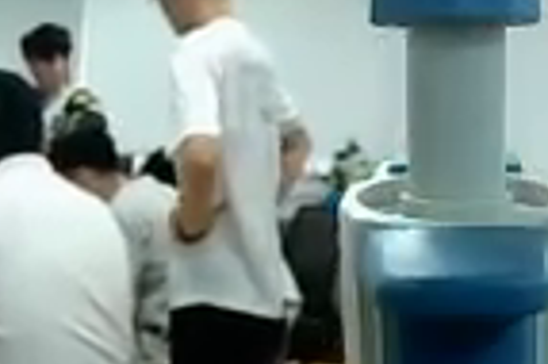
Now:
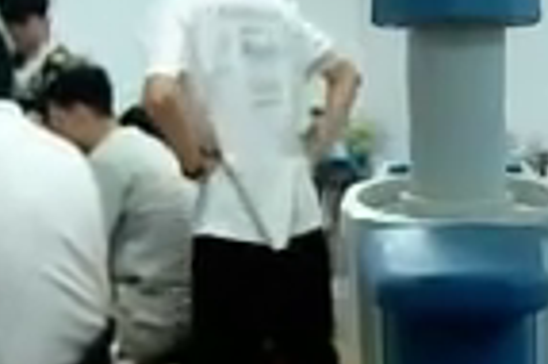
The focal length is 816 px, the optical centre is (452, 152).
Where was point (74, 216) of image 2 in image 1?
[98, 269]
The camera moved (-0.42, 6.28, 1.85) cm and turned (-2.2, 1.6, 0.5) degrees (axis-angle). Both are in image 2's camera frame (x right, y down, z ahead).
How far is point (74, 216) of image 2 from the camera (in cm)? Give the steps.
In image 1: (98, 269)
Lens distortion: too large to triangulate
Depth by eye ~ 145.1 cm
